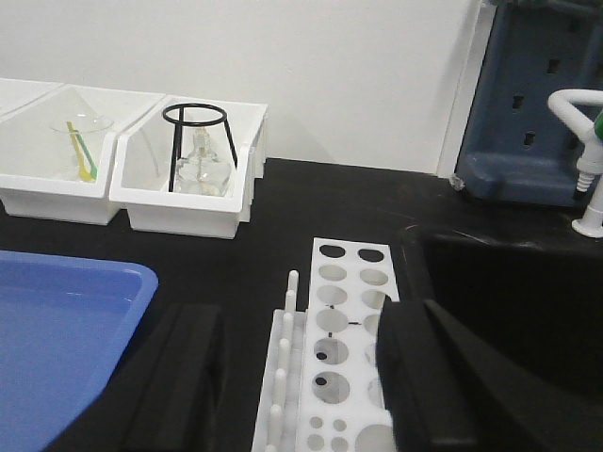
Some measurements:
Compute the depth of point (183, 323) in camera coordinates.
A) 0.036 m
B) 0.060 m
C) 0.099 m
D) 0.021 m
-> C)
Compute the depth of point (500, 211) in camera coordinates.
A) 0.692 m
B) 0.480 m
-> A)
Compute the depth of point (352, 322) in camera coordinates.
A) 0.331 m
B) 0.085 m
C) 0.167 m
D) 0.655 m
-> A)
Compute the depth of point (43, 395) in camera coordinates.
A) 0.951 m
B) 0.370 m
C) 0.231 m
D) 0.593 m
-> B)
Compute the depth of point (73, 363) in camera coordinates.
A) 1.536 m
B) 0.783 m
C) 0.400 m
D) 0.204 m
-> C)
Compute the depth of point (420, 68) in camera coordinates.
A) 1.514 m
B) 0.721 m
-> B)
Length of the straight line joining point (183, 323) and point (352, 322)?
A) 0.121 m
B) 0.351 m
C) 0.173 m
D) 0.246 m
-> D)
